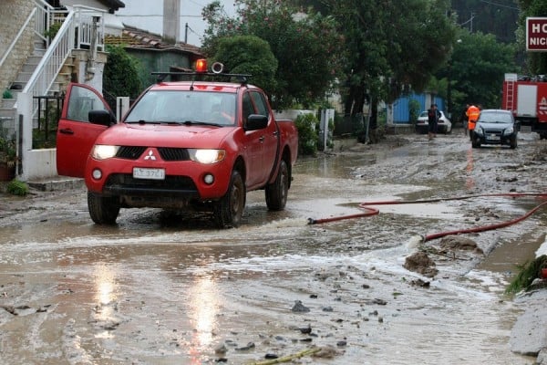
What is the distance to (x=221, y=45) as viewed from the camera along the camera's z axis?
1017 inches

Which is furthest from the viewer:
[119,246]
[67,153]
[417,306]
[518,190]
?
[518,190]

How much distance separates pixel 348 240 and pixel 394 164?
1456 cm

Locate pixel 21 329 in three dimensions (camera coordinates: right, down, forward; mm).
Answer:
(-1618, 945, 6227)

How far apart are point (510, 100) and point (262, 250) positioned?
34.2 m

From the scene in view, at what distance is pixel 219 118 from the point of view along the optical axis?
1203cm

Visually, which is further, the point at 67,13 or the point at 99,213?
the point at 67,13

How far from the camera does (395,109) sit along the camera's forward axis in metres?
59.1

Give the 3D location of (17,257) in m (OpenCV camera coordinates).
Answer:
(-2.39, 0.70, 9.08)

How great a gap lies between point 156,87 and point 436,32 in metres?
28.7

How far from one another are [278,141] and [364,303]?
20.8 ft

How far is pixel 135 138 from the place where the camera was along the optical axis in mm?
11172

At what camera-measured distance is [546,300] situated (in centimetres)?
742

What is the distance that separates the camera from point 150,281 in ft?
26.1

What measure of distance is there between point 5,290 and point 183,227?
173 inches

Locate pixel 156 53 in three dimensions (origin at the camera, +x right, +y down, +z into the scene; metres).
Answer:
(-3.89, -4.28, 32.22)

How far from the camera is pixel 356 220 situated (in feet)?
41.5

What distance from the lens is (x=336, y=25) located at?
33.3m

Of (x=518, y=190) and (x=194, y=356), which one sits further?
(x=518, y=190)

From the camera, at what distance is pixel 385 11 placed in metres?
37.9

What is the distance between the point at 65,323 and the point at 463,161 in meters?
21.3

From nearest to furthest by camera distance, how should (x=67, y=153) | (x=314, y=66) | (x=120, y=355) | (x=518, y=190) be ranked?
1. (x=120, y=355)
2. (x=67, y=153)
3. (x=518, y=190)
4. (x=314, y=66)
